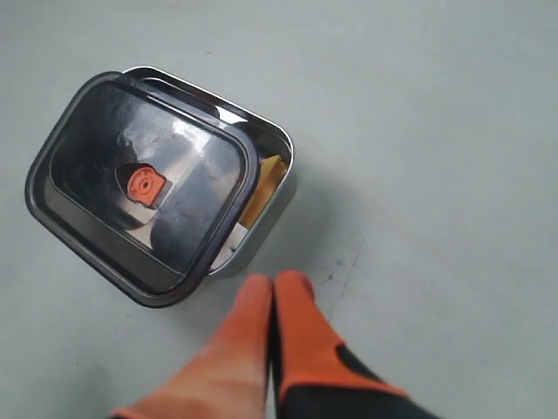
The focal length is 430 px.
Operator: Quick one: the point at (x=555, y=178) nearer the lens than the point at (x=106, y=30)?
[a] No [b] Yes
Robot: [b] Yes
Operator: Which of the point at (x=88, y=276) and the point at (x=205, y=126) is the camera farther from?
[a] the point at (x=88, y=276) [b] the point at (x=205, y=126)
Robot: [a] the point at (x=88, y=276)
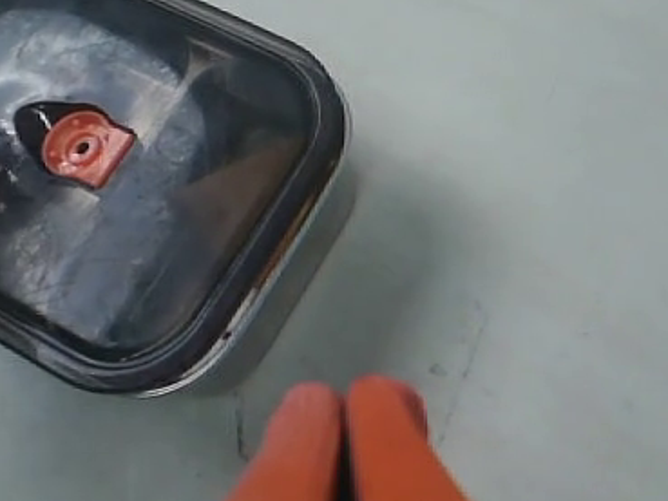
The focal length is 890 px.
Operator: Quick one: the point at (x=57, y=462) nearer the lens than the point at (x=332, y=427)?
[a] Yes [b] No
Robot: [b] No
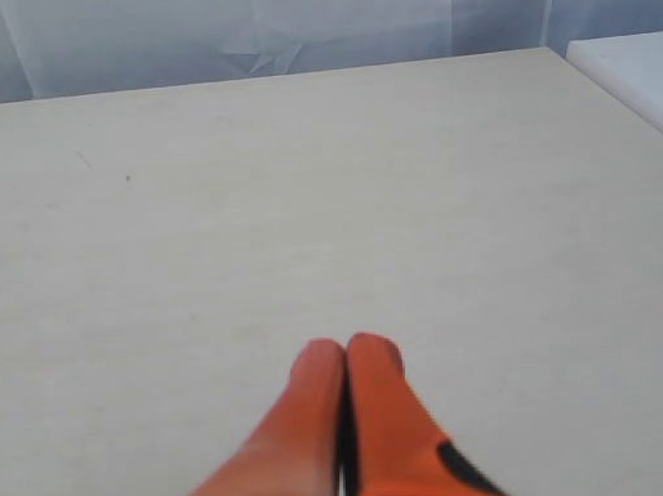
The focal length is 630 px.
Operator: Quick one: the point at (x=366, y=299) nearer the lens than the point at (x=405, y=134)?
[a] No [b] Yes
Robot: [b] Yes
